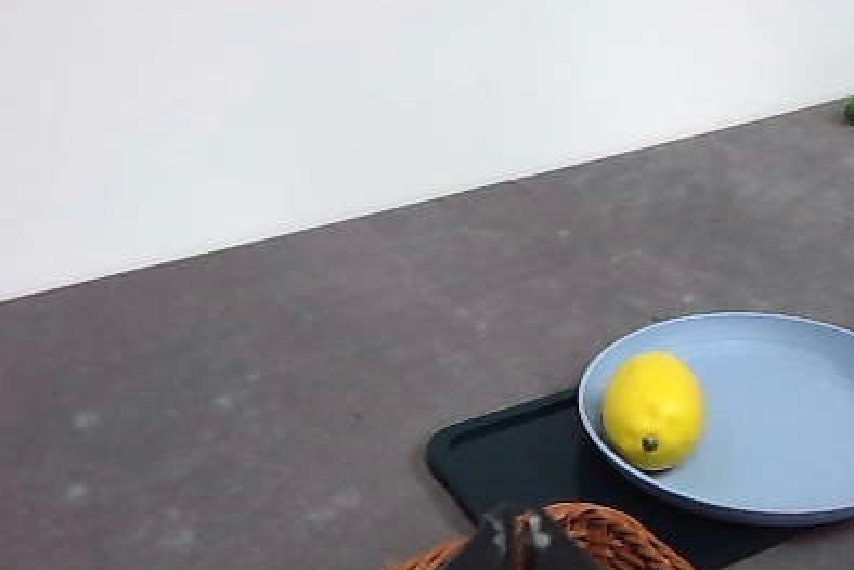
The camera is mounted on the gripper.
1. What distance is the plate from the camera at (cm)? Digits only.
58.1
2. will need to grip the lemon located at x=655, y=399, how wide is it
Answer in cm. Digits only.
5.5
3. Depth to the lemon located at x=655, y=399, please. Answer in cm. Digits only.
52.4
